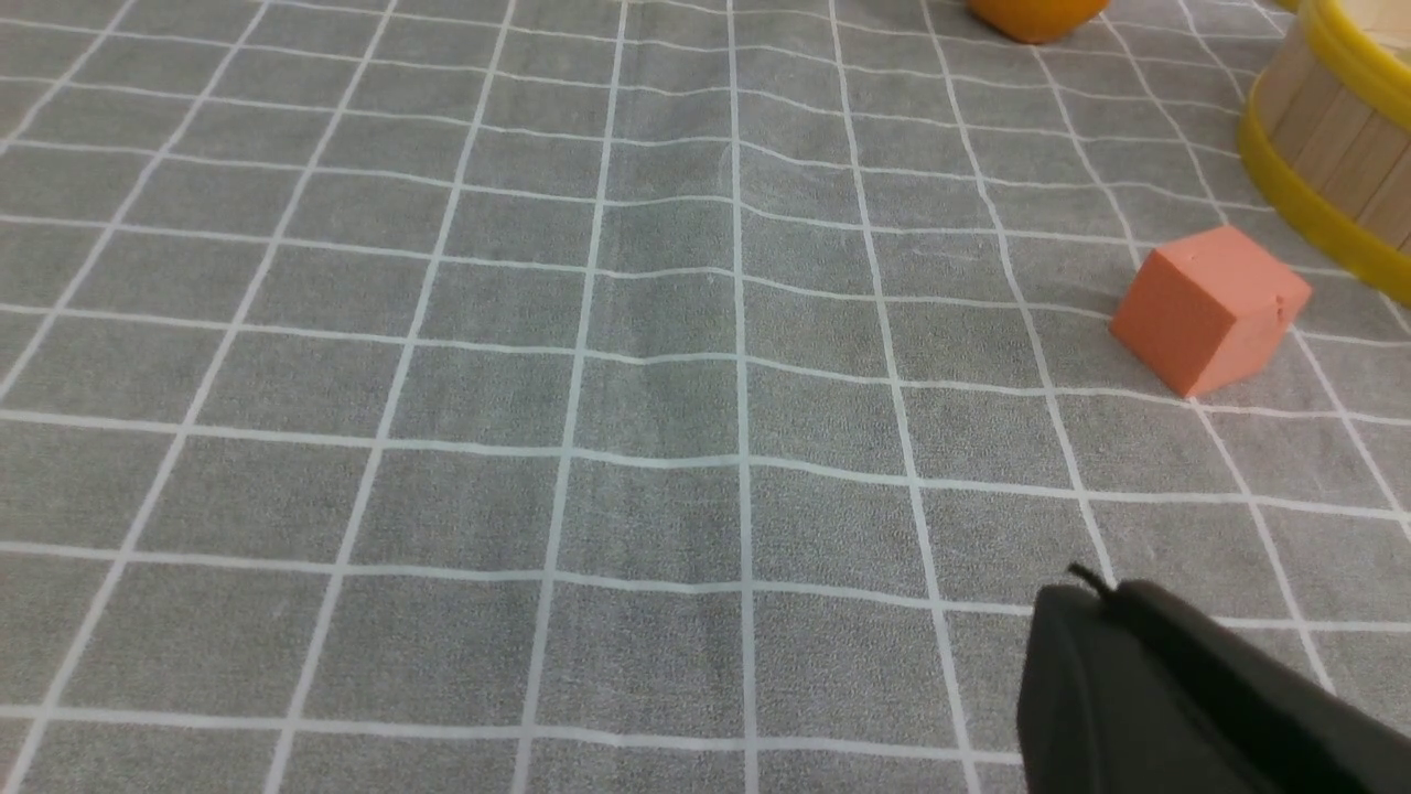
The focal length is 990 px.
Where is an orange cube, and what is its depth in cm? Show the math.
Position in the image: (1217, 299)
Edges: (1158, 376), (1257, 244)
Apparent size = √((1257 - 1158)² + (376 - 244)²) = 165 px
Real size ≈ 5.1 cm
Distance from the camera = focal length · real size / apparent size = 990 · 5.1 / 165 = 30.6 cm
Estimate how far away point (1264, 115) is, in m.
0.419
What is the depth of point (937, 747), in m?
0.223
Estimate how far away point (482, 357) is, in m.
0.290
